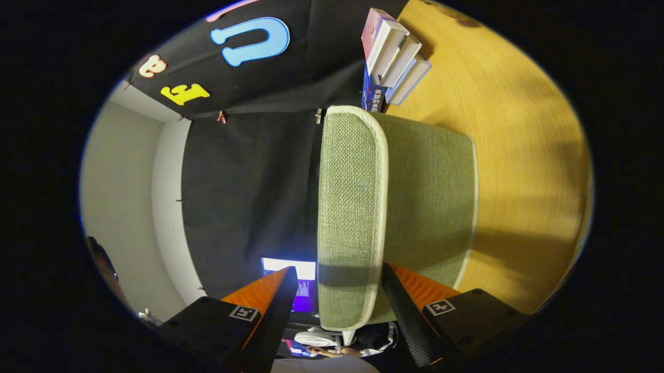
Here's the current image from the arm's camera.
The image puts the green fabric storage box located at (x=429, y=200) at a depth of 14.1cm.
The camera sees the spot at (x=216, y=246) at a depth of 106.9cm.
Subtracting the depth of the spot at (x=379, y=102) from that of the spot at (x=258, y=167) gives 64.9cm.
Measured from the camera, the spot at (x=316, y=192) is 102.6cm away.
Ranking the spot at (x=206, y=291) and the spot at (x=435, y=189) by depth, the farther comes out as the spot at (x=206, y=291).
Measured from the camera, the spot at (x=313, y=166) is 102.2cm away.
